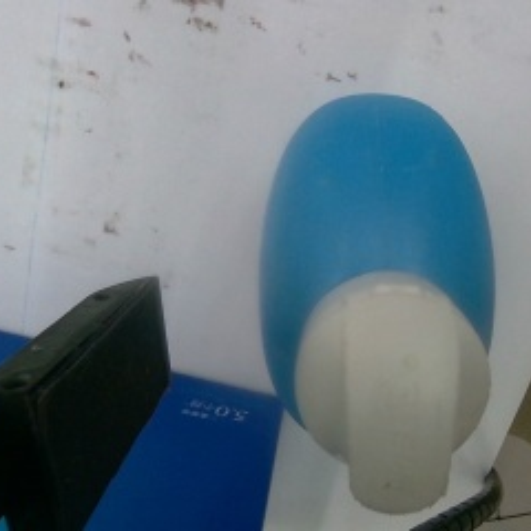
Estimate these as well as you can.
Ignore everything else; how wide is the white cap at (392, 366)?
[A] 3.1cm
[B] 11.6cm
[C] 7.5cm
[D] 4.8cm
A
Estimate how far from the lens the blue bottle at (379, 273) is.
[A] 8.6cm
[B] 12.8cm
A
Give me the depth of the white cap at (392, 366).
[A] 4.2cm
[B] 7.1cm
B
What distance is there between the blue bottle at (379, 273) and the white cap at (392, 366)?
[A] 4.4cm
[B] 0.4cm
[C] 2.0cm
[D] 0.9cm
C
